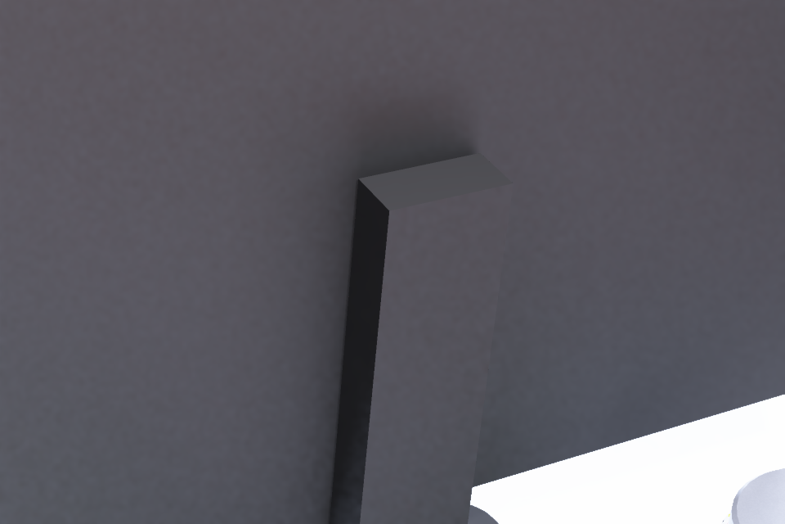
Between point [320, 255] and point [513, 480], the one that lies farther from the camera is point [513, 480].
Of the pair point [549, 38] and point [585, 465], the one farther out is point [585, 465].
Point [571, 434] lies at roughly 907 mm from the camera.
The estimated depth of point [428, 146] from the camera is 771 mm.
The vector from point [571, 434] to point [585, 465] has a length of 171 mm.
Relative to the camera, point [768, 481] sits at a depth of 891 mm.
